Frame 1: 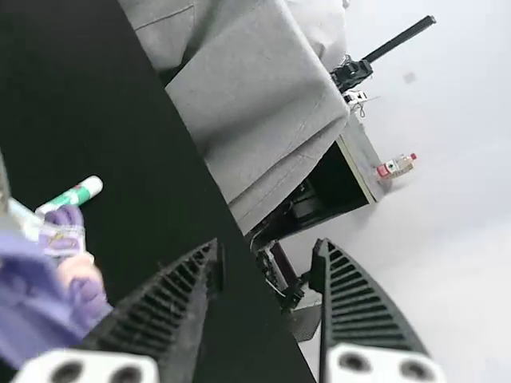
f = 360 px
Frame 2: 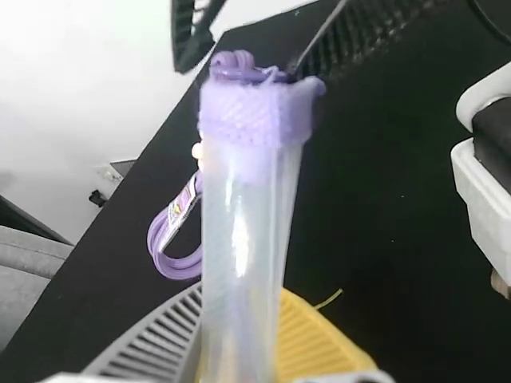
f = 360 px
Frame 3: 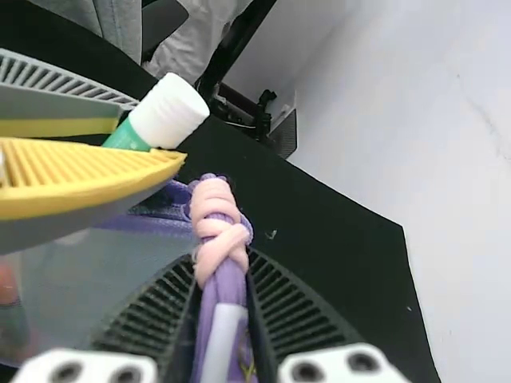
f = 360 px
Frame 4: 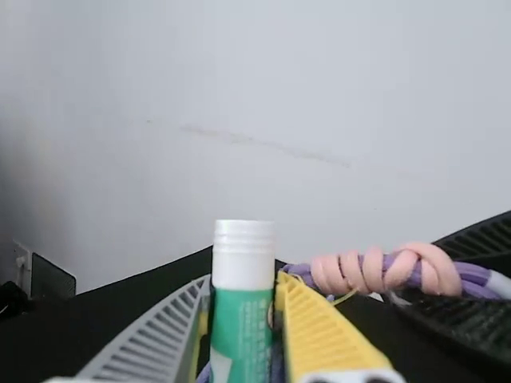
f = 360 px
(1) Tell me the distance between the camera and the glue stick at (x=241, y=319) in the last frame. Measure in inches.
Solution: 4.2 inches
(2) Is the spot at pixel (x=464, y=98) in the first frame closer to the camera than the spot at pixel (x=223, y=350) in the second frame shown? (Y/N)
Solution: N
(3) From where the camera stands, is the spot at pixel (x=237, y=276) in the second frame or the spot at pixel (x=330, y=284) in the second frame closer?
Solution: the spot at pixel (x=237, y=276) in the second frame
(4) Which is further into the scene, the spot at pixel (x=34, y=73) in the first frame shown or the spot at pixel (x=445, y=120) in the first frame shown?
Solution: the spot at pixel (x=445, y=120) in the first frame shown
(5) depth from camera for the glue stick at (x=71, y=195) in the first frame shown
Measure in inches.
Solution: 15.7 inches
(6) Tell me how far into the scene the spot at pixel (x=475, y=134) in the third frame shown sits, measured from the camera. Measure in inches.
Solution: 29.3 inches
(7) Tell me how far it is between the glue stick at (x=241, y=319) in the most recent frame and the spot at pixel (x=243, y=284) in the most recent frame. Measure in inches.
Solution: 0.4 inches
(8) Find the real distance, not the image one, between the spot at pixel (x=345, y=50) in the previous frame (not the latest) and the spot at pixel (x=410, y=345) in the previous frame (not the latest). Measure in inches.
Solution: 45.7 inches
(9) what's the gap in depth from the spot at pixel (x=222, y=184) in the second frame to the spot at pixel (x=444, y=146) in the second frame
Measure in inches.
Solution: 7.1 inches
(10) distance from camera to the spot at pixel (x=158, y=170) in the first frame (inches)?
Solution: 21.6 inches
